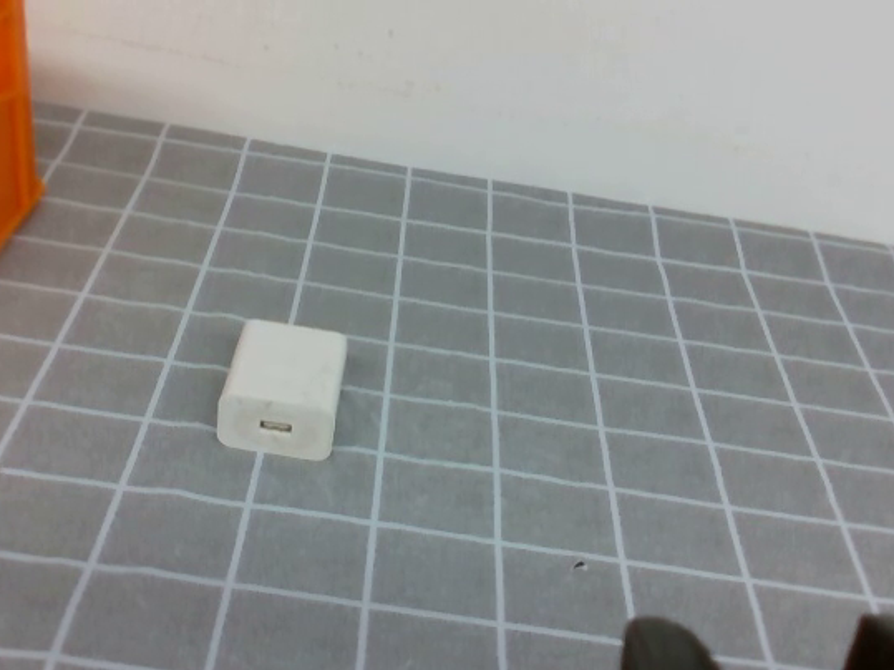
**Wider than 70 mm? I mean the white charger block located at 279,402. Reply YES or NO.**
NO

